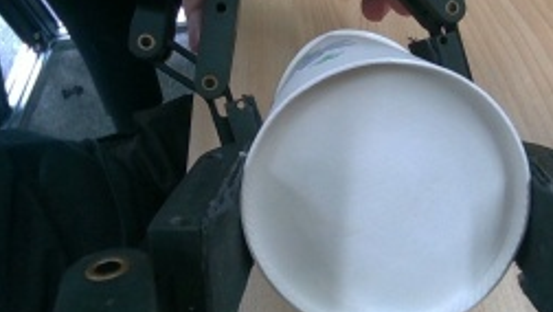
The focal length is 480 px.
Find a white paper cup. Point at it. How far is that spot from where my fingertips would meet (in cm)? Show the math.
Where the fingertips would meet: at (374, 185), depth: about 11.2 cm
White paper cup: at (385, 187), depth: about 8.6 cm
Forward = object depth - fingertip depth = 8.6 - 11.2 = -2.6 cm
Right of the fingertips: about 0.0 cm
Down from the fingertips: about -0.2 cm
Distance = sqrt(forward^2 + right^2 + down^2) = sqrt((-2.6)^2 + 0.0^2 + (-0.2)^2) = 2.6 cm
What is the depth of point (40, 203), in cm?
29.8
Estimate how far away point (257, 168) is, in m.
0.085
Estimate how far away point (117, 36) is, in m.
0.452
